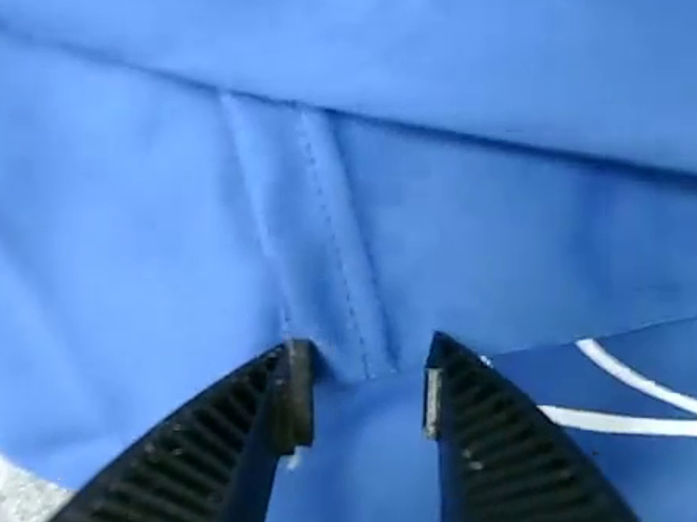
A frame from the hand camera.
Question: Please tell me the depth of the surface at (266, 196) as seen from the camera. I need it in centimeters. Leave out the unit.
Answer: 13.0

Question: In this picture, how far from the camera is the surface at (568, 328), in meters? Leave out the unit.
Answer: 0.140

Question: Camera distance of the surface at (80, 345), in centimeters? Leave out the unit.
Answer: 13.7

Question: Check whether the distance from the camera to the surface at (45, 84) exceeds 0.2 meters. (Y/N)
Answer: N

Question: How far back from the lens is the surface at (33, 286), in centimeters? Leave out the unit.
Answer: 13.5

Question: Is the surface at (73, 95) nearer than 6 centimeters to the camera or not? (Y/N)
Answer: N

